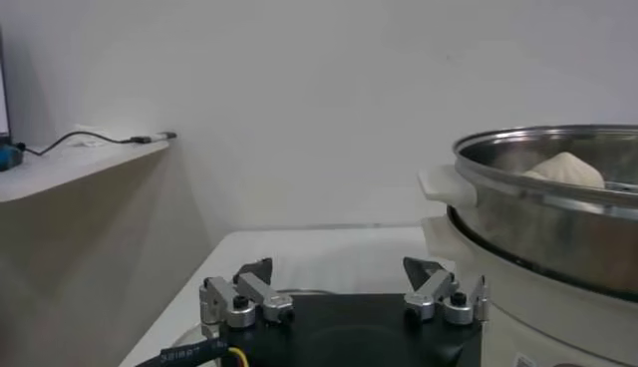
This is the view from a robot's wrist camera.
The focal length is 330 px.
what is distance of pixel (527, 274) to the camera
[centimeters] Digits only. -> 25.0
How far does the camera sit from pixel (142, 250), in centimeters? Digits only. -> 78.4
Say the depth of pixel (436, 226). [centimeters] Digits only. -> 35.5
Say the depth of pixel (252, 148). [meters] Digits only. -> 0.675
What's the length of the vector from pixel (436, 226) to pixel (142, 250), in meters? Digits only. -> 0.707
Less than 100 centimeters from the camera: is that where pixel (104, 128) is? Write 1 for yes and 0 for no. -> 1
